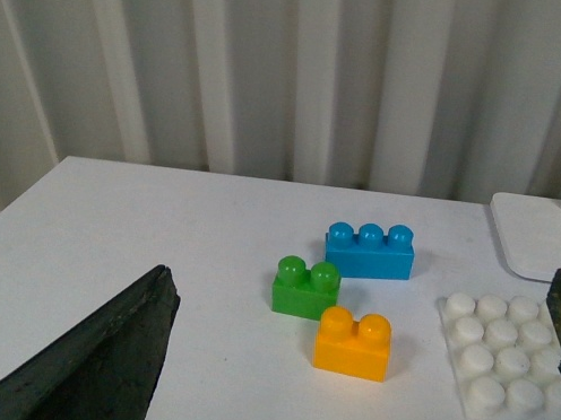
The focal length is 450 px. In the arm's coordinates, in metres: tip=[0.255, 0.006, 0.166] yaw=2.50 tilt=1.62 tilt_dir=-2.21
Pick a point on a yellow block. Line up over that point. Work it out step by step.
Yellow block: at (353, 343)
Where the gripper would land: below the picture
Offset right in the picture ≈ 0.031 m
Offset up in the picture ≈ 0.204 m
Picture right, in the arm's axes = (cos(yaw), sin(yaw)) = (cos(2.50), sin(2.50)) = (-0.801, 0.598)
Picture up, in the arm's axes = (-sin(yaw), cos(yaw)) = (-0.598, -0.801)
Move = offset right × picture right + offset up × picture up = 0.031 × (-0.801, 0.598) + 0.204 × (-0.598, -0.801) = (-0.147, -0.145) m
Goal = tip + move = (0.255, 0.006) + (-0.147, -0.145) = (0.108, -0.139) m
Length of the move = √((-0.147)² + (-0.145)²) = 0.206 m
Lined up already (within 0.02 m)? 0.206 ≥ 0.02, so no
